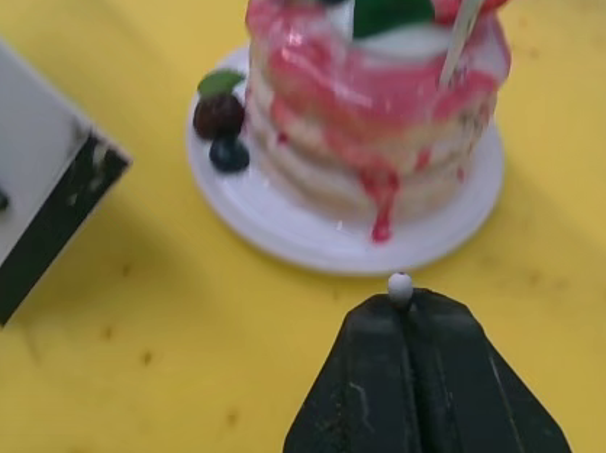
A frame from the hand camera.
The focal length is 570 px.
<question>The match @ [399, 288]: less than 0.2 metres from camera? Return a boolean.</question>
<answer>true</answer>
<question>What distance separates pixel [557, 246] from the camera?</question>
<answer>0.213 metres</answer>
<question>With pixel [15, 138] as zero, what's the depth of pixel [468, 132]?</question>
<answer>0.026 metres</answer>
<question>What's the 3D distance the match @ [399, 288] to pixel [557, 246]?</question>
<answer>0.143 metres</answer>
<question>Pick the nearer of pixel [309, 423] and pixel [422, 109].</question>
<answer>pixel [309, 423]</answer>
<question>In this picture, how far from the camera is pixel [54, 123]?</question>
<answer>0.143 metres</answer>
<question>Can you estimate how far pixel [54, 123] is from pixel [468, 132]?</question>
<answer>0.115 metres</answer>
<question>If I'm looking through this camera, how far away is pixel [279, 138]?</question>
<answer>0.188 metres</answer>
